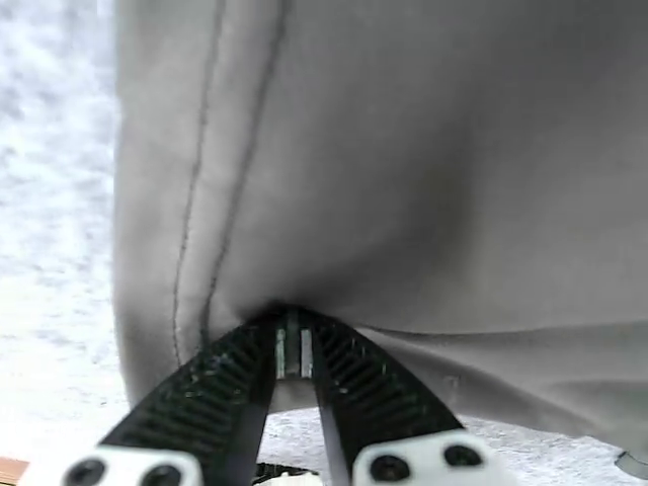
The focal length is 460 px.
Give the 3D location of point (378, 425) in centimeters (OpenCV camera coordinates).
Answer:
(1.2, 3.4, 8.4)

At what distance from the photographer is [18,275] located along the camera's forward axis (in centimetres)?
9.8

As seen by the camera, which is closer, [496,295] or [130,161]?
[130,161]

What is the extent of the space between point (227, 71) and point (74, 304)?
2.98 inches

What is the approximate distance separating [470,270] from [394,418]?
0.033 metres

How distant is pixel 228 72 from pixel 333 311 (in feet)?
0.222

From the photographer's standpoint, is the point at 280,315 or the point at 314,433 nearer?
the point at 280,315

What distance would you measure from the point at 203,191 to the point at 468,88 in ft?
0.144

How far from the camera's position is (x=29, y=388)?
0.161 m

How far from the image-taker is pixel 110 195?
0.076 meters

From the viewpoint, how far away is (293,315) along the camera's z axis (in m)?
0.111

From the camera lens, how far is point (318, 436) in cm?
19.4

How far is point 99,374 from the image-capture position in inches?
5.76

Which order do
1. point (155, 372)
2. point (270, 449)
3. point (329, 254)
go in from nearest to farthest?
point (329, 254) < point (155, 372) < point (270, 449)

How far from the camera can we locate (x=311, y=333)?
109 mm

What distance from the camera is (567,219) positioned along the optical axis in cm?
8.0

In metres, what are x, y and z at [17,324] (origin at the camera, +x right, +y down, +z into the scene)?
(-0.075, 0.022, 0.119)

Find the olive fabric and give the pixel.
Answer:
(405, 152)
